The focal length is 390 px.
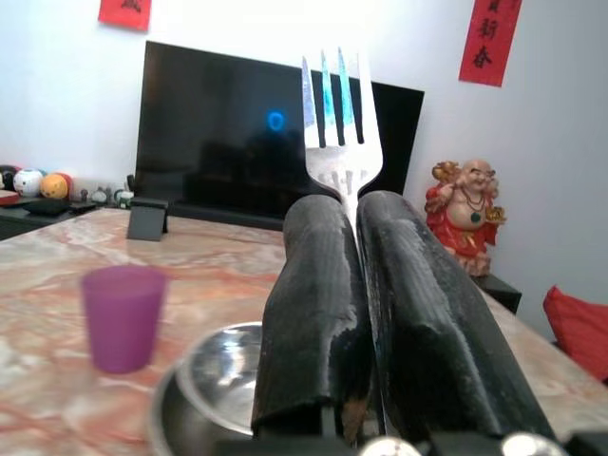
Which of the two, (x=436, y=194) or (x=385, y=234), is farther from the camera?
(x=436, y=194)

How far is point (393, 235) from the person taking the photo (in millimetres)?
73

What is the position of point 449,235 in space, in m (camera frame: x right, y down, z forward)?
(0.511, 0.045, 1.366)

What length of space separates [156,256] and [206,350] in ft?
1.285

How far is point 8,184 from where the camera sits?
1364 mm

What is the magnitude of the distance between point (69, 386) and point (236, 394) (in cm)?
15.6

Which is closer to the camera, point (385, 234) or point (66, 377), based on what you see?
point (385, 234)

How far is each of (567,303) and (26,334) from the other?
1089mm

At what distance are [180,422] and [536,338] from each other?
1.828 feet

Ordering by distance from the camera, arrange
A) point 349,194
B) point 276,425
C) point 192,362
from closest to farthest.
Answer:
point 276,425, point 349,194, point 192,362

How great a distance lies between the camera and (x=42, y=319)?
17.73 inches

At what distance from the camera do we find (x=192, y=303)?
1.786 feet

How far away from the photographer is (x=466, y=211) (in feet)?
4.410

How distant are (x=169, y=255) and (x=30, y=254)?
0.710ft

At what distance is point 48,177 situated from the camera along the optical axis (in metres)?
1.383

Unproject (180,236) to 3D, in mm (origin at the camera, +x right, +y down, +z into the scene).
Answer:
(-272, 30, 838)

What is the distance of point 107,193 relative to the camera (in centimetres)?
143.1

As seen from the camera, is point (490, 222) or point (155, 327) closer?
point (155, 327)

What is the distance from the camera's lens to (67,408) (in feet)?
1.081

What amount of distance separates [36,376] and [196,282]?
0.887ft

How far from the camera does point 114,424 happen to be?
31.9 cm

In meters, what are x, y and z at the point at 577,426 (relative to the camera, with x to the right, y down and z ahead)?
(0.283, 0.213, 0.403)

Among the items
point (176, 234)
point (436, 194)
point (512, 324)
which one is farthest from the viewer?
point (436, 194)
